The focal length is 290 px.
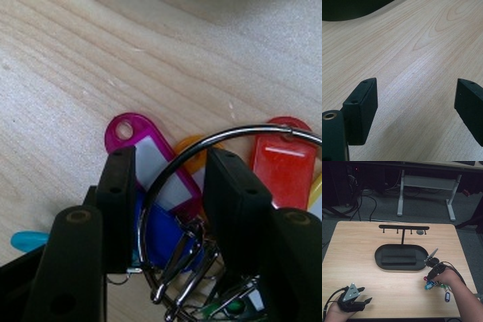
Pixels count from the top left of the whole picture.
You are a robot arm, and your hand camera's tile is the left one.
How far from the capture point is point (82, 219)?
67 millimetres

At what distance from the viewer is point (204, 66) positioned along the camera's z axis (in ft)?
0.34

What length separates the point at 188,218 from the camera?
0.11 metres

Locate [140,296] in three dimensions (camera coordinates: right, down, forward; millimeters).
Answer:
(-9, 58, 125)

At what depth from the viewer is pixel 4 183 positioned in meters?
0.12

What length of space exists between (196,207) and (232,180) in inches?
1.54

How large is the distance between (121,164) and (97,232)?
0.086 ft

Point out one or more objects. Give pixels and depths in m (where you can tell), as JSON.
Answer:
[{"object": "pink tag", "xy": [145, 152], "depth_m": 0.109}, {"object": "big metal ring", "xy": [266, 132]}]

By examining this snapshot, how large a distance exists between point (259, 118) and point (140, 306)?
92 millimetres

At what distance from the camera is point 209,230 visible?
11.4cm

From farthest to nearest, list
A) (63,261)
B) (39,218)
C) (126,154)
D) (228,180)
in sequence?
1. (39,218)
2. (126,154)
3. (228,180)
4. (63,261)

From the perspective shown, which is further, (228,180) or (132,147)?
(132,147)

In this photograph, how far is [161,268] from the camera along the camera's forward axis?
0.12 m

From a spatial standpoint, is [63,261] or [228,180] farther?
[228,180]

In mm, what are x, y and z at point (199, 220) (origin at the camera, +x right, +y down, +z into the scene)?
(15, 23, 113)

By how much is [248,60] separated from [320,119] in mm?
33

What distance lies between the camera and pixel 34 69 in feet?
0.35

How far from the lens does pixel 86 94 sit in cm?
10.9
